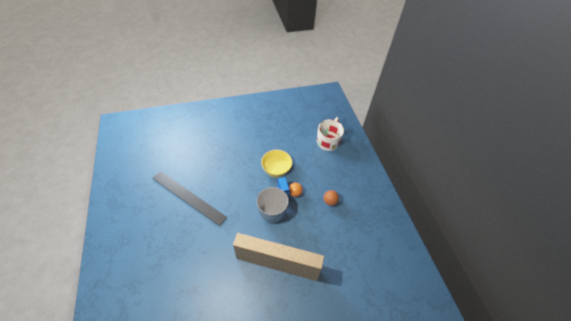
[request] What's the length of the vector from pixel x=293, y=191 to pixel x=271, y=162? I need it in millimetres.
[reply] 135
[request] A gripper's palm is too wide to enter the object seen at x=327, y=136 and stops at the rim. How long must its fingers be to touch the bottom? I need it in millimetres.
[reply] 61
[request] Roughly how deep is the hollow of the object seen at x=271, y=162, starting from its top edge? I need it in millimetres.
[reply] 26
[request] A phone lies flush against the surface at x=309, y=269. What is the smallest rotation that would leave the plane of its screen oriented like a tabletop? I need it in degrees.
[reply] 89
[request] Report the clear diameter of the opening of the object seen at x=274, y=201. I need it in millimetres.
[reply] 79
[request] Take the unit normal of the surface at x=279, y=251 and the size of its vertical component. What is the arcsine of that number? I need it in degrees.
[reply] 90
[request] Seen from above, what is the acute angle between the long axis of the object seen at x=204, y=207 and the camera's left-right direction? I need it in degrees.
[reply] 35
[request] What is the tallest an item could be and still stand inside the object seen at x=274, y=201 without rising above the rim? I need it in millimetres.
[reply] 63
